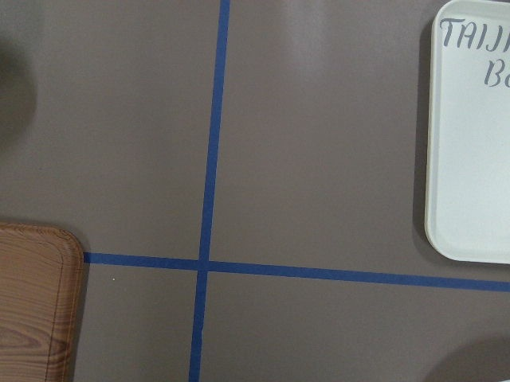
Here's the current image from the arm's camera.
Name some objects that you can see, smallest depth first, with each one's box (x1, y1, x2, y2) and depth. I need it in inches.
1. brown wooden tray: [0, 223, 83, 382]; 13.3 in
2. white plastic tray: [426, 0, 510, 263]; 14.7 in

